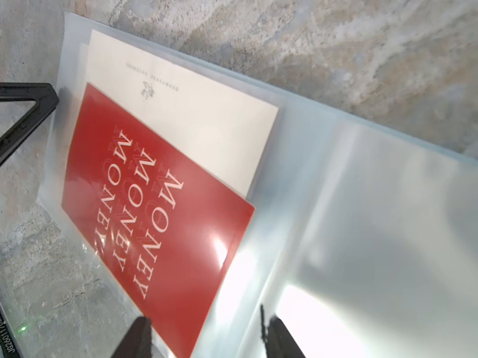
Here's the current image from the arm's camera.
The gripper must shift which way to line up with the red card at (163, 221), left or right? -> Left
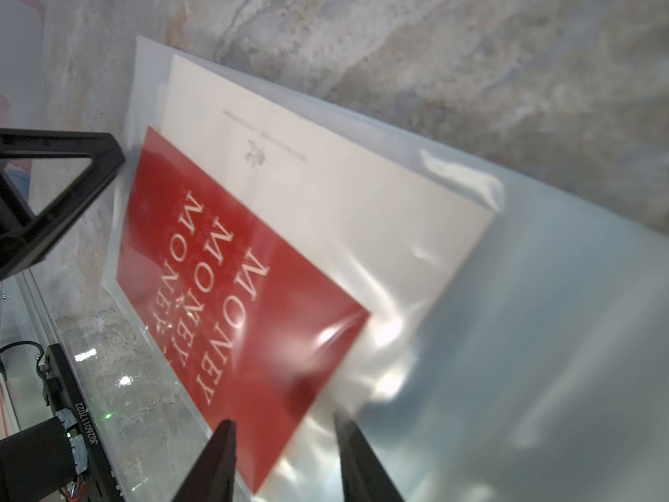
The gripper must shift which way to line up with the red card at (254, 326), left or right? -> Left
